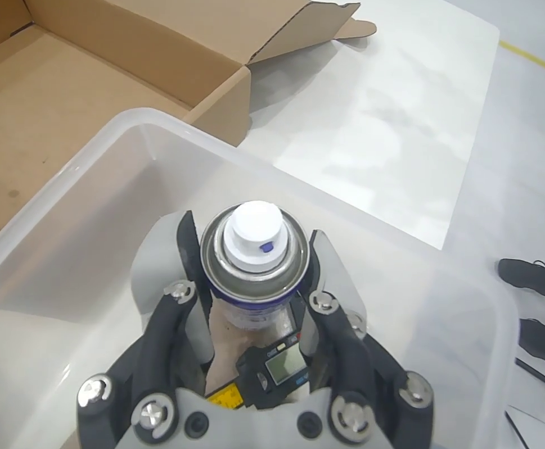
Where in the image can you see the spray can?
[253,232]

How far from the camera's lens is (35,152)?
21.7 cm

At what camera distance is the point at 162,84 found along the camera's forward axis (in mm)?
256

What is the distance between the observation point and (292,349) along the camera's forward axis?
6.55 inches

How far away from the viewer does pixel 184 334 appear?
86 mm

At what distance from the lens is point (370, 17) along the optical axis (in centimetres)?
38.3

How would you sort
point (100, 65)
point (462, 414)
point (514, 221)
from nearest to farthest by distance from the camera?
point (462, 414), point (100, 65), point (514, 221)

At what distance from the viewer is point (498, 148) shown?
1.40m

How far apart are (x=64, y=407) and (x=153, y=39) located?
0.28m

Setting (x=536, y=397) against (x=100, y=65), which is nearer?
(x=100, y=65)

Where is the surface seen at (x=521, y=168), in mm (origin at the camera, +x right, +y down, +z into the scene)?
(1235, -278, 1354)

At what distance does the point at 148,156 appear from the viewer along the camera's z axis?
0.457 ft

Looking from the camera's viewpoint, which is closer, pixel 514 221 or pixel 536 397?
pixel 536 397

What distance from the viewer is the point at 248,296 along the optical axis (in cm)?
10.1

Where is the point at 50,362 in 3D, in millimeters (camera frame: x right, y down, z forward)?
(-133, 83, 143)

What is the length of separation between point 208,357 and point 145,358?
0.03m

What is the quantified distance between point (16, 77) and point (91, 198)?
0.27 m

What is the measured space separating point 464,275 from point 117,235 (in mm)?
176

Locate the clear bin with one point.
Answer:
[292, 187]
